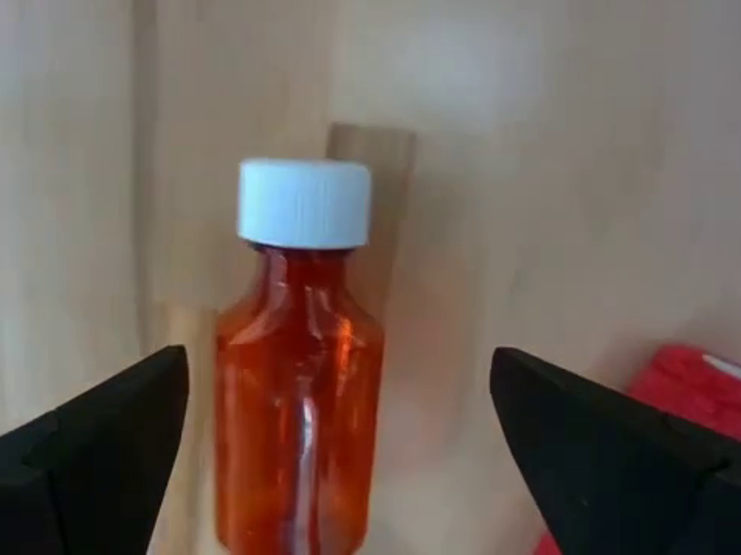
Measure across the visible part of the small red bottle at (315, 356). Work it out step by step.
Physical size ≈ 3.9 cm
Endpoints: (214, 356), (382, 356)
Size in the image = 382 - 214 = 168 px
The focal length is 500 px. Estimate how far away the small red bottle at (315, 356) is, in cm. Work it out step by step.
Depth = focal length * physical size / size in the image = 500 * 3.9 / 168 = 11.6 cm
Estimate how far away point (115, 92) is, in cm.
12.8
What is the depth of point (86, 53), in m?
0.126
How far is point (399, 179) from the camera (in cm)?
13.3
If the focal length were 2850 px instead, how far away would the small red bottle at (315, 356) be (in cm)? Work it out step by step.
Depth = focal length * physical size / size in the image = 2850 * 3.9 / 168 = 66.2 cm
